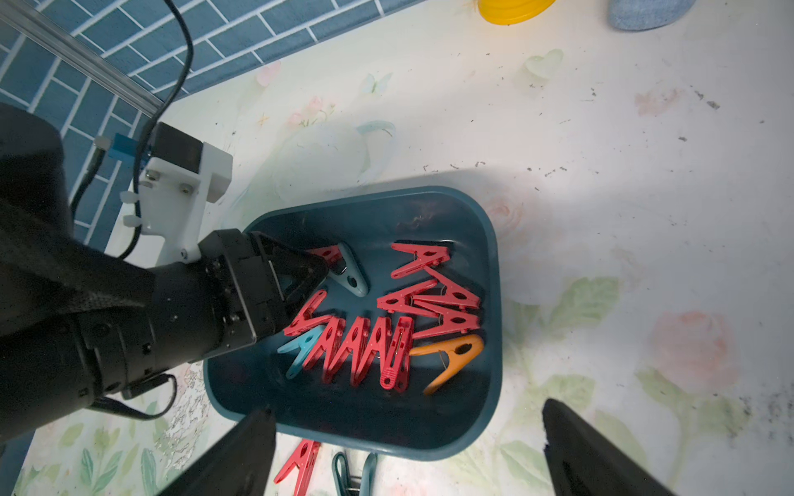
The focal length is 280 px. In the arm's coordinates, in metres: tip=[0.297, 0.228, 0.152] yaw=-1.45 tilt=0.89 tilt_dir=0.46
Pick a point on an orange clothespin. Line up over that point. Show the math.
Orange clothespin: at (453, 346)
Spot straight below the gripper: (470, 391)
Gap right in the image ~ -0.009 m
Gap up in the image ~ 0.030 m
Image right, in the arm's axes = (cos(yaw), sin(yaw)) = (cos(-1.45), sin(-1.45)) = (0.121, -0.993)
Image up, in the arm's axes = (-sin(yaw), cos(yaw)) = (0.993, 0.121)
Move = gap right * image right + gap up * image up = -0.009 * (0.121, -0.993) + 0.030 * (0.993, 0.121) = (0.029, 0.013) m
New position = tip + move = (0.297, 0.228) + (0.029, 0.013) = (0.326, 0.241) m
Length of the move = sqrt(0.029**2 + 0.013**2) = 0.032 m
Already lined up (within 0.02 m)? 0.032 >= 0.02, so no
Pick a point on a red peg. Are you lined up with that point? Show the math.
Red peg: at (318, 321)
Spot straight below the gripper: (470, 391)
Gap right in the image ~ -0.141 m
Gap up in the image ~ 0.054 m
Image right, in the arm's axes = (cos(yaw), sin(yaw)) = (cos(-1.45), sin(-1.45)) = (0.121, -0.993)
Image up, in the arm's axes = (-sin(yaw), cos(yaw)) = (0.993, 0.121)
Move = gap right * image right + gap up * image up = -0.141 * (0.121, -0.993) + 0.054 * (0.993, 0.121) = (0.037, 0.147) m
New position = tip + move = (0.297, 0.228) + (0.037, 0.147) = (0.334, 0.375) m
Length of the move = sqrt(0.037**2 + 0.147**2) = 0.152 m
Lined up (within 0.02 m)? 0.152 >= 0.02, so no
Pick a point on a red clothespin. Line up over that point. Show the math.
Red clothespin: at (431, 255)
Spot straight below the gripper: (470, 391)
Gap right in the image ~ -0.026 m
Gap up in the image ~ 0.106 m
Image right, in the arm's axes = (cos(yaw), sin(yaw)) = (cos(-1.45), sin(-1.45)) = (0.121, -0.993)
Image up, in the arm's axes = (-sin(yaw), cos(yaw)) = (0.993, 0.121)
Move = gap right * image right + gap up * image up = -0.026 * (0.121, -0.993) + 0.106 * (0.993, 0.121) = (0.102, 0.039) m
New position = tip + move = (0.297, 0.228) + (0.102, 0.039) = (0.399, 0.267) m
Length of the move = sqrt(0.102**2 + 0.039**2) = 0.109 m
Already lined up (within 0.02 m)? 0.109 >= 0.02, so no
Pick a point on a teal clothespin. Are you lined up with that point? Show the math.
Teal clothespin: at (304, 342)
Spot straight below the gripper: (470, 391)
Gap right in the image ~ -0.156 m
Gap up in the image ~ 0.037 m
Image right, in the arm's axes = (cos(yaw), sin(yaw)) = (cos(-1.45), sin(-1.45)) = (0.121, -0.993)
Image up, in the arm's axes = (-sin(yaw), cos(yaw)) = (0.993, 0.121)
Move = gap right * image right + gap up * image up = -0.156 * (0.121, -0.993) + 0.037 * (0.993, 0.121) = (0.018, 0.159) m
New position = tip + move = (0.297, 0.228) + (0.018, 0.159) = (0.315, 0.387) m
Length of the move = sqrt(0.018**2 + 0.159**2) = 0.160 m
Lined up (within 0.02 m)? 0.160 >= 0.02, so no
